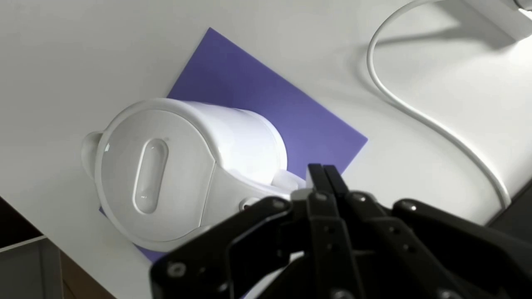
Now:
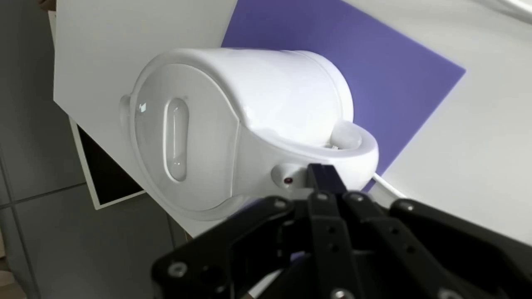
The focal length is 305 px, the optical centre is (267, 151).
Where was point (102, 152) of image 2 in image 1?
out of view
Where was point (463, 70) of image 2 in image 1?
[366, 139]
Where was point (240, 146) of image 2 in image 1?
[214, 182]
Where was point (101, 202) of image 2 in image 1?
out of view
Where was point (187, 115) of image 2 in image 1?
[164, 154]
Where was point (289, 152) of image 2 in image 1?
[256, 189]
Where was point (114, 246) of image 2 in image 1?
out of view
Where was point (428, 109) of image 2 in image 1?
[343, 164]
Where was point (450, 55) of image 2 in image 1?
[357, 126]
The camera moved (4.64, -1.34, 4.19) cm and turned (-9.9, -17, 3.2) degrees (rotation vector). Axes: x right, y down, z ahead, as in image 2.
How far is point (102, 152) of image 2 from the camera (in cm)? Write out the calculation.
Same point in image 1: out of view, so can't triangulate
Depth ≈ 121.1 cm
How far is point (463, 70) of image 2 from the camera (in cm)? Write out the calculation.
Same point in image 1: (366, 139)
Lens distortion: small
Corrected for the turn = (366, 139) rotated by (9.9, 17, -3.2) degrees = (482, 69)
Shift in x = 482 - 463 = 19 px
Pixels from centre = 482 - 267 = 215 px
Depth = (focal length × move right - pixels from centre × move ahead) / shift = (305 × 4.64 - 215 × 4.19) / 19 = (1415.2 - 900.85) / 19 = 514.35 / 19 = 27.1 cm
